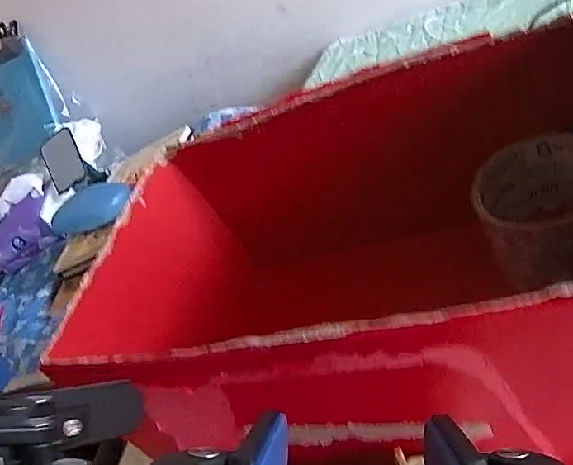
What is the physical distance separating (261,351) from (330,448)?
7.2 centimetres

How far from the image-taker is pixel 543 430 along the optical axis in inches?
8.36

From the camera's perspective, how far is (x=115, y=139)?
101.2 centimetres

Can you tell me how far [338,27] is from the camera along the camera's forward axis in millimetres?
761

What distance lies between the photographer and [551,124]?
322 millimetres

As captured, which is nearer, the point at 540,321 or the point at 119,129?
the point at 540,321

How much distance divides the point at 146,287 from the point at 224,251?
0.290 feet

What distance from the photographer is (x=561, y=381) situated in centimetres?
18.8

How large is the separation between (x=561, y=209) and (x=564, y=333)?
20.3 centimetres

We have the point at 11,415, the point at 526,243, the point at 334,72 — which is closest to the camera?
the point at 11,415

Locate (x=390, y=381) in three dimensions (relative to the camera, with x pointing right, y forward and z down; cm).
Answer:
(3.7, 21.5, 5.4)

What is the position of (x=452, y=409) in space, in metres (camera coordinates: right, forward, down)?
(0.061, 0.217, 0.066)

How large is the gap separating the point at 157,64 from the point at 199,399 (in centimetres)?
71.6

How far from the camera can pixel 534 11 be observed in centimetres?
57.1

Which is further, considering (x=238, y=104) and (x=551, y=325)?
(x=238, y=104)

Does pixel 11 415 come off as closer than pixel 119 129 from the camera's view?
Yes

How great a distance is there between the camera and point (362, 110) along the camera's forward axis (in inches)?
13.93

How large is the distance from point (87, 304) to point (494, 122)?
0.256 metres

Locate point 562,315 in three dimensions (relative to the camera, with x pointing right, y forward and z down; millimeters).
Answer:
(81, 167, 24)

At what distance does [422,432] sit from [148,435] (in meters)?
0.156

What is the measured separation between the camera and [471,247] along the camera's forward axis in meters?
0.377

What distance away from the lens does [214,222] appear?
456 millimetres

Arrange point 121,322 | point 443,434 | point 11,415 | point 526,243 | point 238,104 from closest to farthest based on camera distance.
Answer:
point 443,434 → point 11,415 → point 526,243 → point 121,322 → point 238,104
